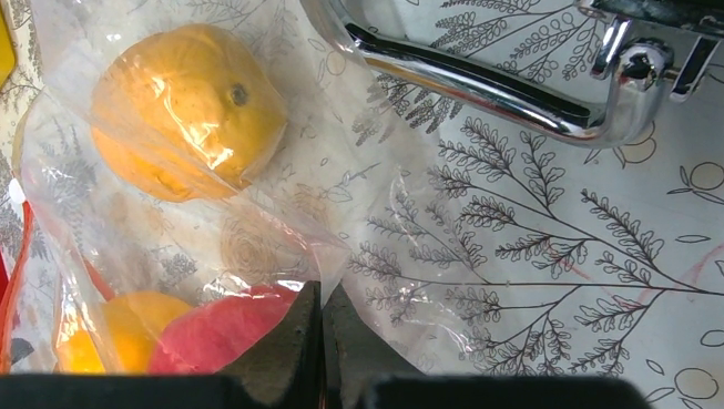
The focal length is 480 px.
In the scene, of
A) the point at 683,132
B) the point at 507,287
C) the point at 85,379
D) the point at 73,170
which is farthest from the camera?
the point at 73,170

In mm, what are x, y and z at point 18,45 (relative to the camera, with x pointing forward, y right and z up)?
(332, -248, 115)

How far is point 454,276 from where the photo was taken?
0.166 m

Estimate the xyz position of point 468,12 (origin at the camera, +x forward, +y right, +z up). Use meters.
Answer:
(0.150, 0.032, 0.057)

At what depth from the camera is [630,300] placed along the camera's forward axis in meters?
0.136

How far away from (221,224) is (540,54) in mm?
151

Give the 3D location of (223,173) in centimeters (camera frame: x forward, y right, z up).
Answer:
(17.3, -5.1, 1.1)

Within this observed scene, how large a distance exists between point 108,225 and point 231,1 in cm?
15.5

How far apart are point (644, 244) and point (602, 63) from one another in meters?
0.056

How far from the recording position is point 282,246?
201 mm

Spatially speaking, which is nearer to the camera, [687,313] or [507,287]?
[687,313]

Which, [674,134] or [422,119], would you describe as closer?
[674,134]

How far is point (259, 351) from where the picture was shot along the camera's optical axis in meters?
0.088

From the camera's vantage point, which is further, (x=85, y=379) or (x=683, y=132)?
(x=683, y=132)

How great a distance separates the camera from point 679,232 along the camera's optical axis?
12.8 cm

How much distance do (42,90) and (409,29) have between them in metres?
0.284

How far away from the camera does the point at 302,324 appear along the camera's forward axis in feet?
0.343

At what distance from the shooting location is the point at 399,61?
0.520ft

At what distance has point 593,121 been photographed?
124 mm

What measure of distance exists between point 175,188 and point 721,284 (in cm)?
17.7

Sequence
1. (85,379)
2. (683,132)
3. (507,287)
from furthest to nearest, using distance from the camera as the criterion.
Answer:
(507,287) > (683,132) > (85,379)

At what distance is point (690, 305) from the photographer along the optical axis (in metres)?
0.128

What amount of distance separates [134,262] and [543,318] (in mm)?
216
